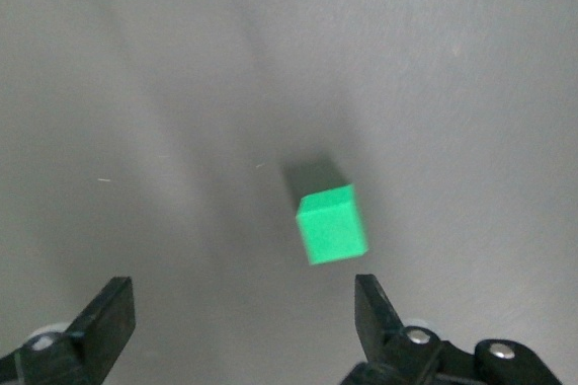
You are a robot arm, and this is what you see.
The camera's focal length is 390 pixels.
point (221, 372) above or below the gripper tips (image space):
Below.
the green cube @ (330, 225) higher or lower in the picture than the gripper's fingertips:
Higher.
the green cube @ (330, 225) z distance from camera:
9.5 inches.
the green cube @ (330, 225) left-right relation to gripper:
Right.
